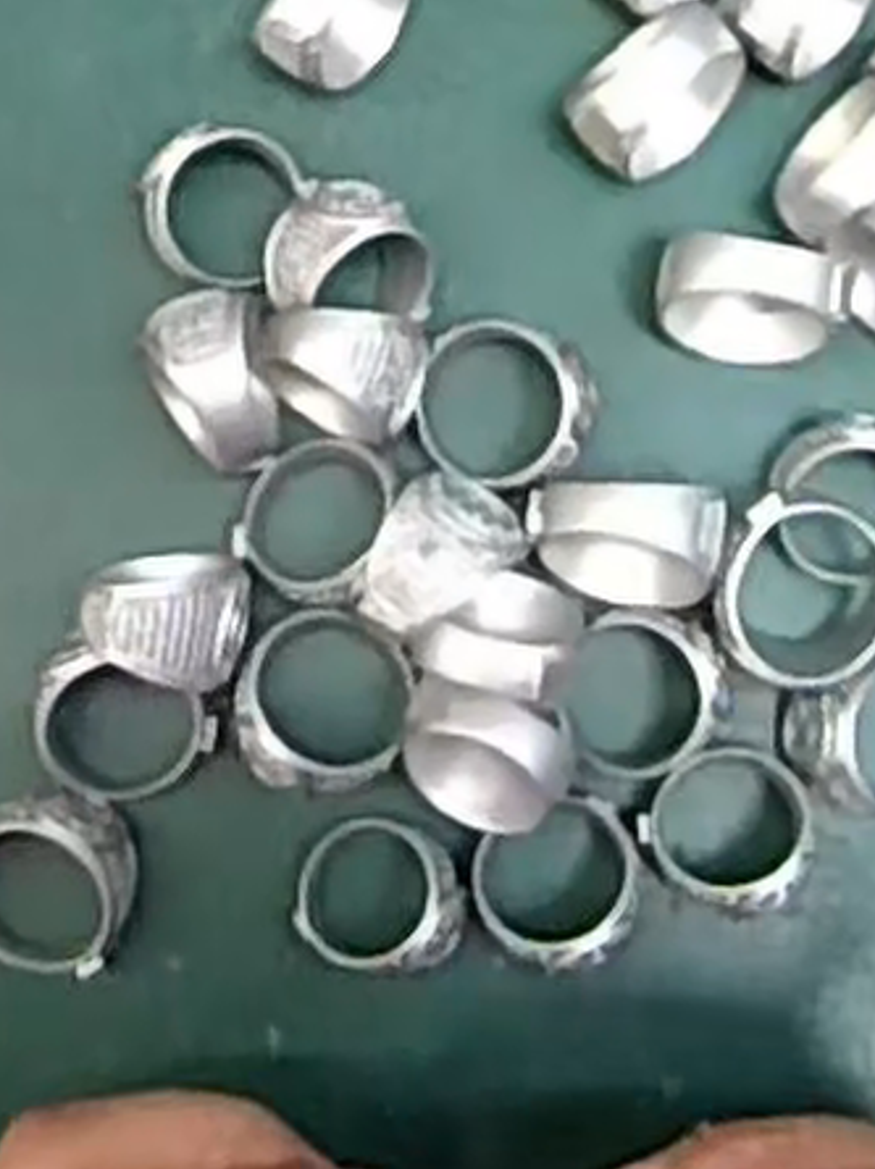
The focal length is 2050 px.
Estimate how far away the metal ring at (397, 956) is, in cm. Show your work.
Endpoints: (291, 909), (466, 909)
Physical span ≈ 2.6 cm
Span in pixels = 466 - 291 = 175 px
Depth = focal length × physical span / span in pixels = 2050 × 2.6 / 175 = 30.5 cm
